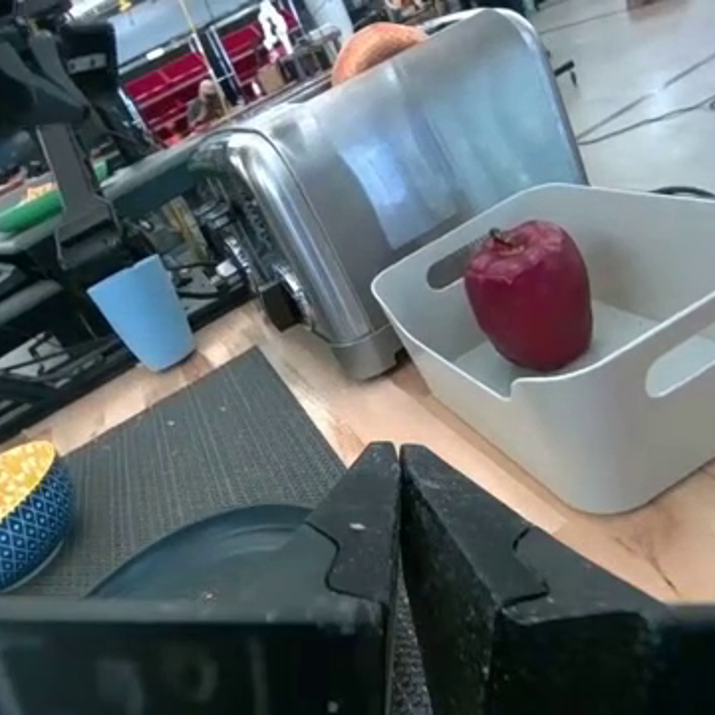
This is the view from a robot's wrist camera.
the light blue cup at pixel (x=134, y=296) width: 7.1 centimeters
camera depth of the dark round plate at pixel (x=203, y=559): 34.4 centimeters
the white bin at pixel (x=610, y=426)/the light blue cup at pixel (x=134, y=296) closer to camera: the white bin
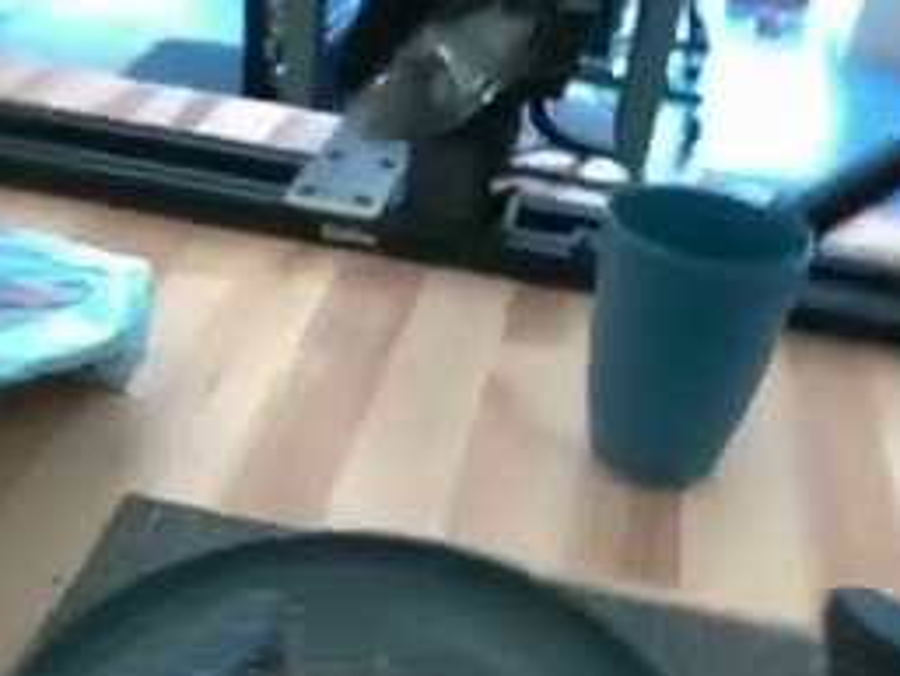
the dark blue cup at pixel (x=698, y=366) width: 6.8 centimeters
camera depth of the dark blue cup at pixel (x=698, y=366): 41.4 centimeters
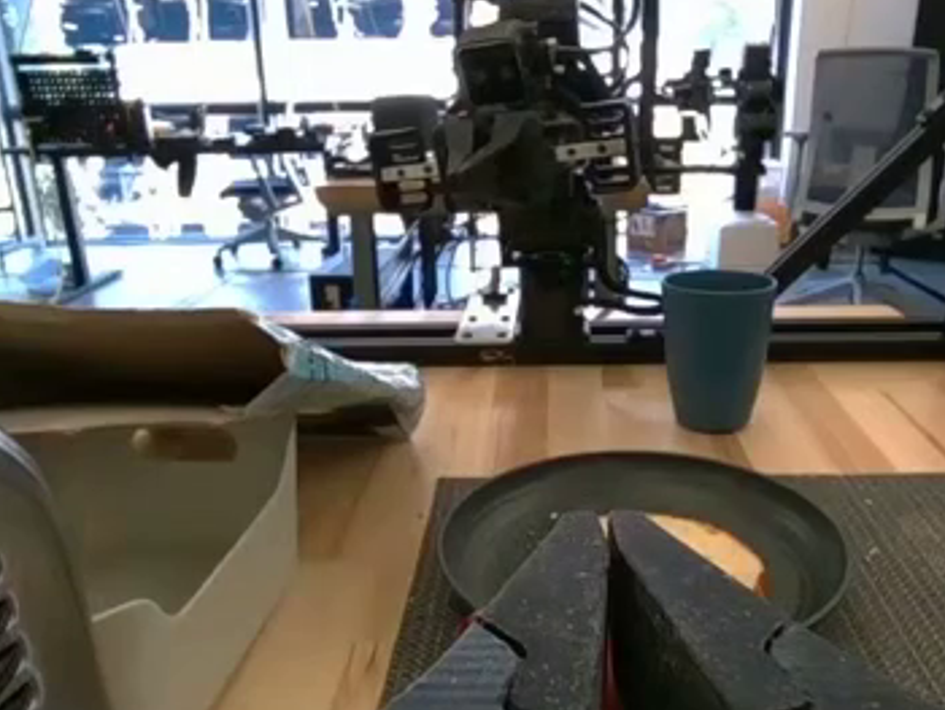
camera depth of the dark blue cup at pixel (x=716, y=298): 57.6 centimeters
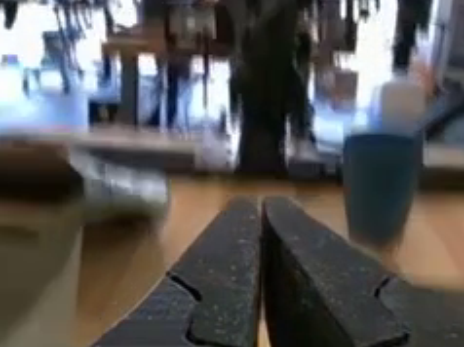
camera depth of the dark blue cup at pixel (x=383, y=154): 58.6 centimeters
